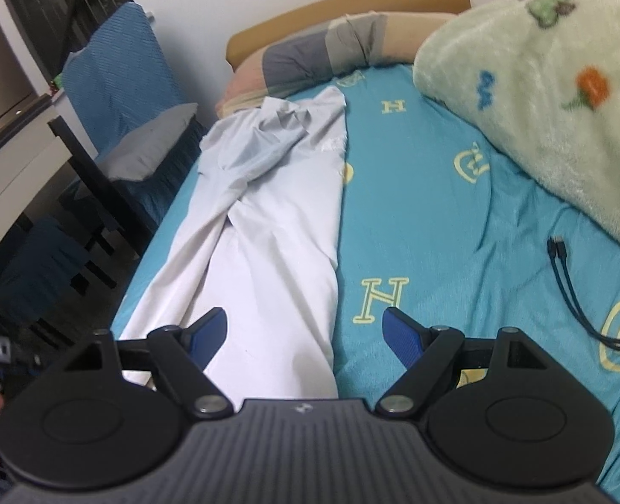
**Question:** Farther one, the striped pillow at (326, 54) or pixel (176, 57)? Return JSON.
**Answer:** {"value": "pixel (176, 57)"}

**Question:** Looking at this photo, what's the depth of the turquoise bed sheet at (428, 212), in centimeters? Return JSON.
**Answer:** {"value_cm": 30.7}

**Question:** What is the true 3D distance from the turquoise bed sheet at (428, 212) to the striped pillow at (326, 54), in centimeters? Return JSON.
**Answer:** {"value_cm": 52.1}

**Question:** Which is the far one, the green fleece blanket at (535, 83) or pixel (148, 312)? Return JSON.
**Answer:** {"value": "pixel (148, 312)"}

**Question:** From the camera, how far is pixel (559, 144), in centimeters? Return JSON.
**Answer:** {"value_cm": 23.3}

**Question:** Range to pixel (191, 272), in centimeters? Return JSON.
**Answer:** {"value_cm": 35.8}

